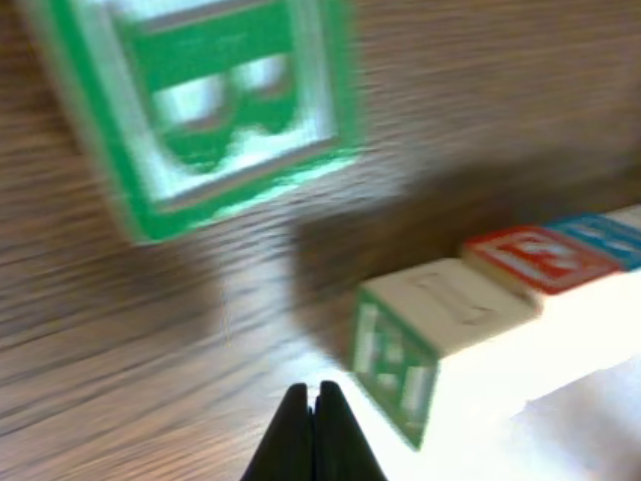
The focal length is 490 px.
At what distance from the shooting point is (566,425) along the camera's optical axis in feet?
0.738

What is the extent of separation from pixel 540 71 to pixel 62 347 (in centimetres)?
12.0

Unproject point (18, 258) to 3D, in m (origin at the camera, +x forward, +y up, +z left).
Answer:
(0.076, -0.003, 0.047)

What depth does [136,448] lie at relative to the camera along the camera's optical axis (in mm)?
104

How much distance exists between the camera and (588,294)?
0.114 m

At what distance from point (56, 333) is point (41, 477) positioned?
0.033 m

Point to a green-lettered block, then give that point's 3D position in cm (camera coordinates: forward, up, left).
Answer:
(204, 91), at (4.9, 1.5, 1.2)

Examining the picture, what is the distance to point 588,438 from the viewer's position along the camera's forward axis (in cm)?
24.7

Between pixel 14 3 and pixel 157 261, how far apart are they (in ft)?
0.146

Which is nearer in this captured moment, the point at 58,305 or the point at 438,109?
the point at 58,305

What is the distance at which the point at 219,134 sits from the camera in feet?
0.171

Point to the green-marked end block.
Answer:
[395, 377]

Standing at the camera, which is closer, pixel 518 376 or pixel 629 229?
pixel 518 376

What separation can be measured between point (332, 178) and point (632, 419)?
0.885 ft

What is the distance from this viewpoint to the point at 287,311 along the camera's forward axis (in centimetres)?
10.9

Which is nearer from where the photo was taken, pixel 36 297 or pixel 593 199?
pixel 36 297

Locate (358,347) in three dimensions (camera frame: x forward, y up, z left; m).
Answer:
(0.123, -0.027, -0.009)

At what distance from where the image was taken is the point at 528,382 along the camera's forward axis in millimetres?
114

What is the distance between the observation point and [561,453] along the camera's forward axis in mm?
237
